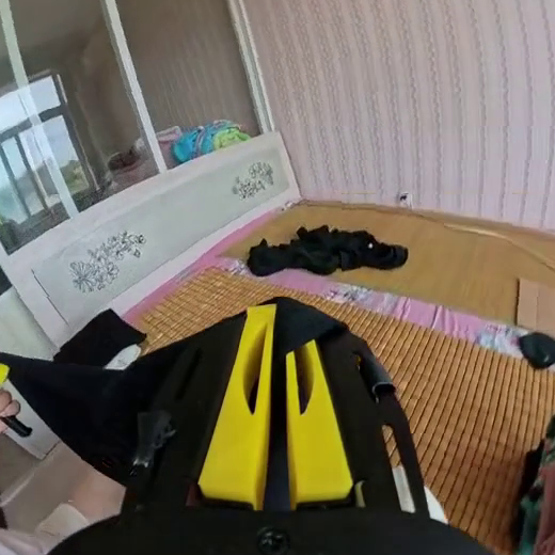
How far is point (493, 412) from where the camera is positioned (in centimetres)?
53.8

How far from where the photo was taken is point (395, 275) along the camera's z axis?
1.06 m

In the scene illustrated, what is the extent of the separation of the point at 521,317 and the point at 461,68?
1108 mm

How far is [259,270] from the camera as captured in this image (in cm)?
126.5

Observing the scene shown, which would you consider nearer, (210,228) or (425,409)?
(425,409)

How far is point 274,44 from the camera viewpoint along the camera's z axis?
1490 millimetres

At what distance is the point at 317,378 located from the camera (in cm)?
8.2

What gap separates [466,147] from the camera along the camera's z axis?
3.986 feet

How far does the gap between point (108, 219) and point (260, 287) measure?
714 mm

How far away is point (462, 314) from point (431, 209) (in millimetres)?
860

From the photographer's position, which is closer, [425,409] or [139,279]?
[425,409]

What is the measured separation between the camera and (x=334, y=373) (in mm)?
84

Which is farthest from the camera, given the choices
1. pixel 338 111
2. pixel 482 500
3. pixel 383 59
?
pixel 338 111

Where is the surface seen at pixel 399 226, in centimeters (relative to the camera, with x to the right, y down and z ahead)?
(59.3, -25.5, 138.6)

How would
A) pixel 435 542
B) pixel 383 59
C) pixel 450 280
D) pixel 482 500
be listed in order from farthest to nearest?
pixel 383 59, pixel 450 280, pixel 482 500, pixel 435 542

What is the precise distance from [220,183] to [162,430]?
1610 millimetres

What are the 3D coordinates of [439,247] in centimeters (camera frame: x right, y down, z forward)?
(68.7, -14.1, 117.1)

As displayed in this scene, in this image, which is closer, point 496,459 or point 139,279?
point 496,459

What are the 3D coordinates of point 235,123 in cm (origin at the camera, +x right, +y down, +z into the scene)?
(-26.5, -98.9, 178.2)

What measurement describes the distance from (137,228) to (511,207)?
176.9cm

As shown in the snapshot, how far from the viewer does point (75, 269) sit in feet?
3.46

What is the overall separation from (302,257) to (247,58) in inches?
53.22

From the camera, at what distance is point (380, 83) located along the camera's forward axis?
51.62 inches
